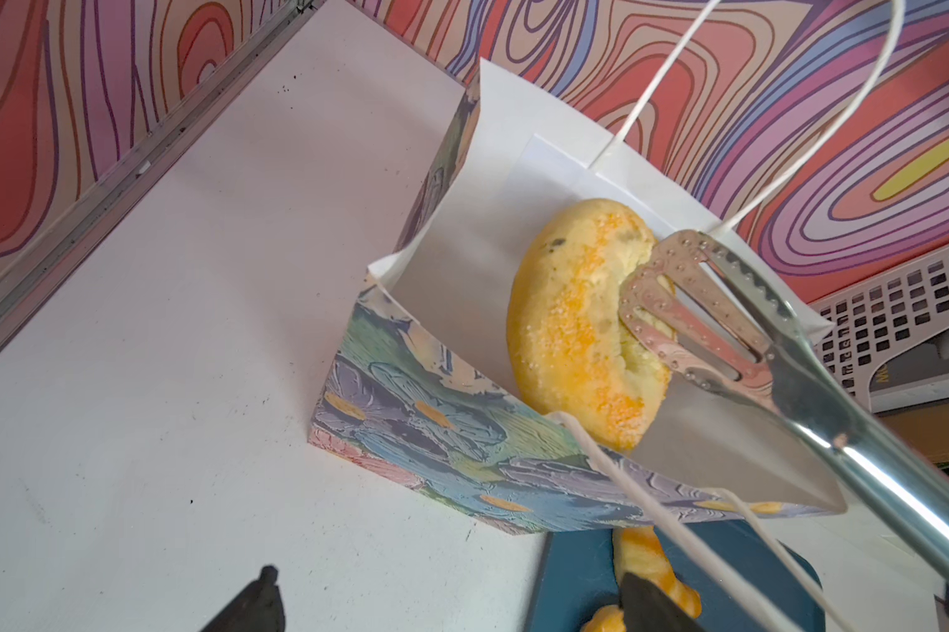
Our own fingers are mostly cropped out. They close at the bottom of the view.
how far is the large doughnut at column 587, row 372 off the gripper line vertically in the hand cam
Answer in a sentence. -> In the eye-in-hand camera, the up/down gap between the gripper's aim and the large doughnut at column 587, row 372 is 0.5 inches up.
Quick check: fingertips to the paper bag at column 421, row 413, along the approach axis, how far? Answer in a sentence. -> The fingertips would draw even with the paper bag after a forward move of 3.2 inches.
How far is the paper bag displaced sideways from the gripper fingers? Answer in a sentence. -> The left/right displacement of the paper bag relative to the tool tip is 0.4 inches to the left.
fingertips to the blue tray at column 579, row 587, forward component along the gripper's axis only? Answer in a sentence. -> The along-axis distance from the fingertips to the blue tray works out to 8.0 inches.
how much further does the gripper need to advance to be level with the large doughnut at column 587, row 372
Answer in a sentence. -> To be level with the large doughnut at column 587, row 372, the gripper must still advance 3.3 inches.
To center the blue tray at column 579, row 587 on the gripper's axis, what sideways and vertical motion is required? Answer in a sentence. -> Aligning the claw with the blue tray at column 579, row 587 in the end effector's frame takes 5.0 inches to the right and 10.4 inches down.
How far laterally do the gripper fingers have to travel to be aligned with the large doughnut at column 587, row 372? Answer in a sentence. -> The lateral shift required before the jaws line up with the large doughnut at column 587, row 372 is 2.2 inches to the right.
